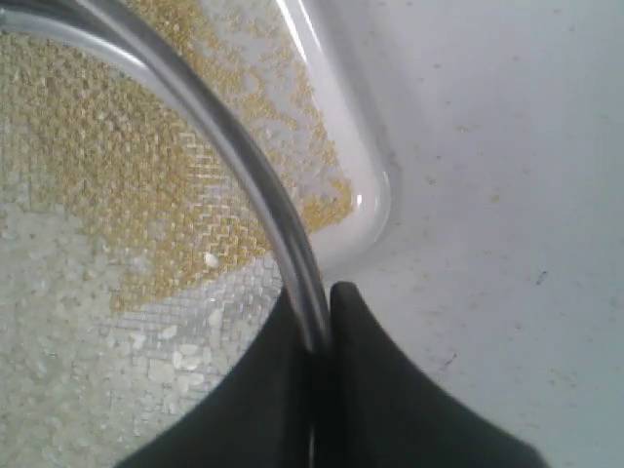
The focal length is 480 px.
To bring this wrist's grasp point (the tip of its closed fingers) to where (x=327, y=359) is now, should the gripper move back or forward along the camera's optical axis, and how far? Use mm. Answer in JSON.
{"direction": "back", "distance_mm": 30}

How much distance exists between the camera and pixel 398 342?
234 mm

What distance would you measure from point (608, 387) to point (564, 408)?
0.075 feet

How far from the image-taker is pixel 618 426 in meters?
0.23

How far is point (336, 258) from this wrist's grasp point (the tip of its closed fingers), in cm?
11.2

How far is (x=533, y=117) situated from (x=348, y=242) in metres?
0.10

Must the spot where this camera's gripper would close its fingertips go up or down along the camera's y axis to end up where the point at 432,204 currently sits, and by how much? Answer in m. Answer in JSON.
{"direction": "up", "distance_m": 0.036}

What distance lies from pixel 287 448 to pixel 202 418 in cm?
1.3

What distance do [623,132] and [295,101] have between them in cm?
15.1

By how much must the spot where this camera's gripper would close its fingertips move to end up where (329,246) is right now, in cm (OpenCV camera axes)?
(0.9, -1.6, 11.1)

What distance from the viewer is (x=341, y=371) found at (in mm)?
84

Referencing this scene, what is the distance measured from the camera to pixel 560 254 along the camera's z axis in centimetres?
22.6

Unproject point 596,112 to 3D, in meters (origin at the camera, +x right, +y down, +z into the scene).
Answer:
(0.130, -0.046, 0.222)

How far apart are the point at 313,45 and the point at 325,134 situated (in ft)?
0.14

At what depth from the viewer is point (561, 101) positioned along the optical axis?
22.3 cm

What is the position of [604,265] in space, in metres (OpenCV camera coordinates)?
(0.136, 0.025, 0.225)

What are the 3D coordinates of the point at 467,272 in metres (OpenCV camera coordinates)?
(0.075, 0.028, 0.230)

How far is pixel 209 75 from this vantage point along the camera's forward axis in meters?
0.23

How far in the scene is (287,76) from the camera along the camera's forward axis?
228 mm

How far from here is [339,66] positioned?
226 millimetres

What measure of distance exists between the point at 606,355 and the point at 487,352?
5.5cm

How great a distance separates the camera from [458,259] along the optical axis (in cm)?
23.0
